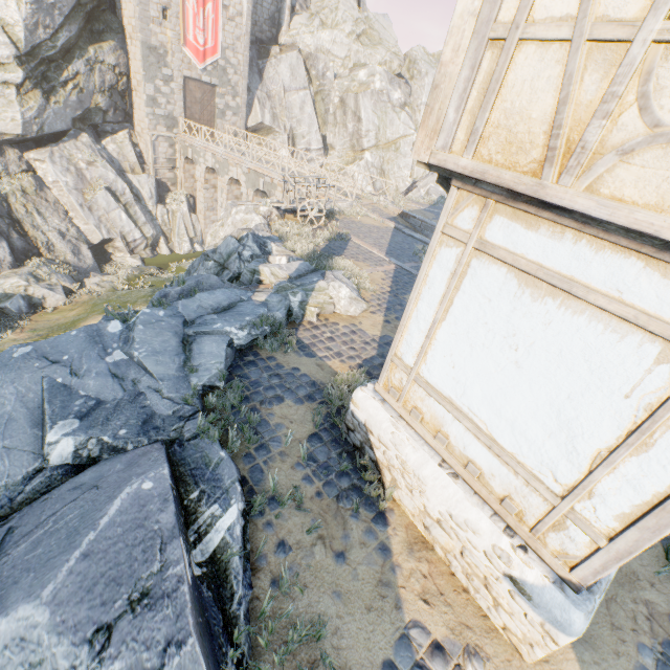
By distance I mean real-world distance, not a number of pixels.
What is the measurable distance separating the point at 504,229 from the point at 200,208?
100.0 feet

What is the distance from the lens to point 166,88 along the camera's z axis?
25.2 meters

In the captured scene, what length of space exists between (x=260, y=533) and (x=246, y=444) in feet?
4.18

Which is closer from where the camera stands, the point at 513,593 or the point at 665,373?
the point at 665,373

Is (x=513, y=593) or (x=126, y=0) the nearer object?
(x=513, y=593)

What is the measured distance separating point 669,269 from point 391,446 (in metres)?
3.36

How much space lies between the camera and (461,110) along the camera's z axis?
302 centimetres

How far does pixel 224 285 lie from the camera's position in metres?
8.41

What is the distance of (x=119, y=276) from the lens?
852 inches

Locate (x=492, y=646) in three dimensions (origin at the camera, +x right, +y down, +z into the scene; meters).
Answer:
(1.66, 3.28, 3.53)

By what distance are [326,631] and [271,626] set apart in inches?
21.3

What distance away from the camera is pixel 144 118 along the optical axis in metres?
25.3

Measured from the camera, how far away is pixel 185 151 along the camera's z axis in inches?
1084

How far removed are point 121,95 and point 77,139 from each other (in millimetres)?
4948

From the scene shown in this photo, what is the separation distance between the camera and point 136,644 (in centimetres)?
209

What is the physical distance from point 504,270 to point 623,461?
186 cm

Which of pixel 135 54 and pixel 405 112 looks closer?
pixel 135 54

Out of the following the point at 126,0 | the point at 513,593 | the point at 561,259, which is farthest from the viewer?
the point at 126,0

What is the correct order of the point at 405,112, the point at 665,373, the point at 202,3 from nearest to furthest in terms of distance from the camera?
the point at 665,373 → the point at 202,3 → the point at 405,112

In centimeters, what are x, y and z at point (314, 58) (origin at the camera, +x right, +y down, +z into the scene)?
(-206, -2800, 3388)

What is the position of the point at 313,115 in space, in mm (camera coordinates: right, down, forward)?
(-2192, -22403, 34219)

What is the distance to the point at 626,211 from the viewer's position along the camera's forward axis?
7.38 feet

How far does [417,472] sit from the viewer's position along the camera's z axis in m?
4.24
